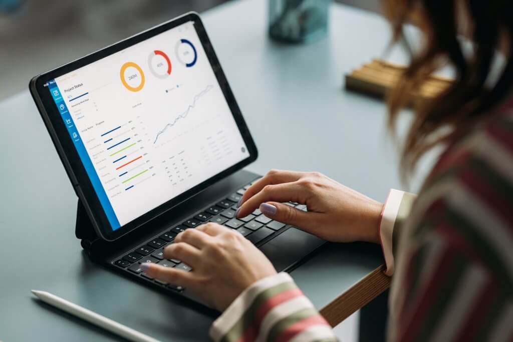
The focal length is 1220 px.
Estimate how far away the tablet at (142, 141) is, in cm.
125.1
